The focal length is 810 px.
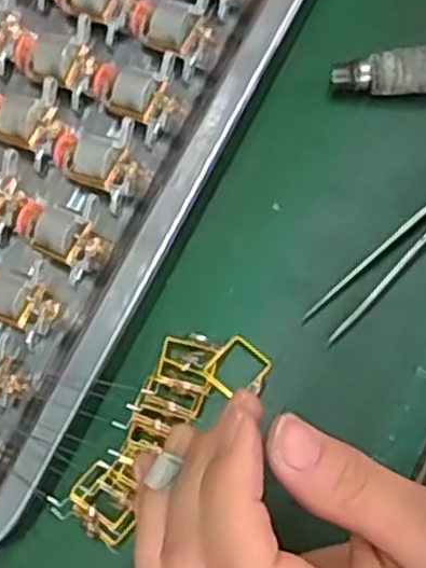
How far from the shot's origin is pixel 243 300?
0.295 metres

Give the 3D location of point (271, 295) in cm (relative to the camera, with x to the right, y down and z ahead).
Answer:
(2.1, 0.5, 29.4)

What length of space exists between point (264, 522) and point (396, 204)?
15.1 cm

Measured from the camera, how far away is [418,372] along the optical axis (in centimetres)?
27.9

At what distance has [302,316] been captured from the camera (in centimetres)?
29.0

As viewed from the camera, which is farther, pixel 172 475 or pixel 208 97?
pixel 208 97

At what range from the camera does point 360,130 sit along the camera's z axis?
312mm

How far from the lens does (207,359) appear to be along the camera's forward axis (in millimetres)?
286

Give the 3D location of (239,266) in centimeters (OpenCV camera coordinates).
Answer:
(1.0, -0.6, 29.9)

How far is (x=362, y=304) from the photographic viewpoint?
0.287 m

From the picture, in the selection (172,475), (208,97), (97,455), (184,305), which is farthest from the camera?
(208,97)

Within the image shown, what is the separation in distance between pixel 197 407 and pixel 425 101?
5.67 inches

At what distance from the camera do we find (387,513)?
0.667 feet

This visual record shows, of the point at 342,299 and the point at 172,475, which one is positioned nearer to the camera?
the point at 172,475

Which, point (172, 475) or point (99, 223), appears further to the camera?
point (99, 223)

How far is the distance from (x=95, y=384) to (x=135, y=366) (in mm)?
19

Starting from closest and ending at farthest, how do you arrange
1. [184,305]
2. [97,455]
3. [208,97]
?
[97,455], [184,305], [208,97]

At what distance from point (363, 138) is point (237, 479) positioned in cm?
16.5

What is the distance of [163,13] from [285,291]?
116mm

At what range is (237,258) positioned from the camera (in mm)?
300

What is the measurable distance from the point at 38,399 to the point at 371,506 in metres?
0.148

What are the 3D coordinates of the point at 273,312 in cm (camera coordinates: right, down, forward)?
(2.2, 1.0, 29.2)

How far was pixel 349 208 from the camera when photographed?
0.992 ft
